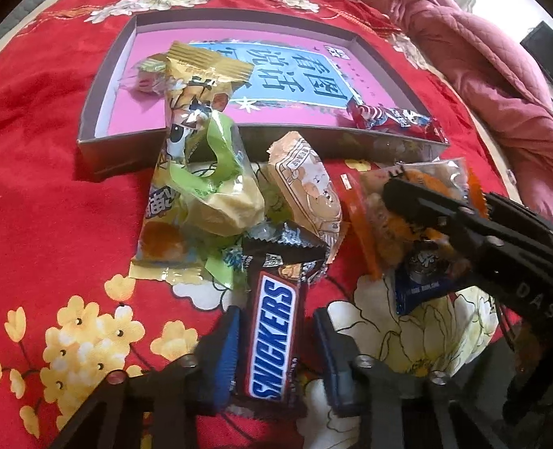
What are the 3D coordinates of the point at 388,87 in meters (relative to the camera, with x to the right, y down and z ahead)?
(0.135, -0.171, 0.252)

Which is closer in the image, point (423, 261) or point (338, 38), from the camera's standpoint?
point (423, 261)

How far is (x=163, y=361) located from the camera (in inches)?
3.53

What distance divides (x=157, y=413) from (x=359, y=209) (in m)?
0.146

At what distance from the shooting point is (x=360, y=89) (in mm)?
240

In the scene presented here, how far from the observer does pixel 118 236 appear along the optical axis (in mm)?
110

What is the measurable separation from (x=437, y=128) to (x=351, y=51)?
18.5cm

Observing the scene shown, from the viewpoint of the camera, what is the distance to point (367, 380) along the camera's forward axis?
0.063 meters

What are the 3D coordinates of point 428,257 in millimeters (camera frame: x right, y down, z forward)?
(98, 19, 140)

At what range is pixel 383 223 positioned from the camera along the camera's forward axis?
0.137 m

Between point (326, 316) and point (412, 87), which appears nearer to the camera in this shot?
point (326, 316)

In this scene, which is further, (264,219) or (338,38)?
(338,38)

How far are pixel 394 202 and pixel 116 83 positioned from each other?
221 mm

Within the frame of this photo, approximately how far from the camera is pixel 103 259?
10.3 centimetres

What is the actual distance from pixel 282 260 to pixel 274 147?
0.054m

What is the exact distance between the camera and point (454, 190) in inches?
4.61

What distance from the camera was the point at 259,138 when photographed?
137mm

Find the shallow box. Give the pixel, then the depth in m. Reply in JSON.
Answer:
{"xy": [95, 150], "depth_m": 0.101}
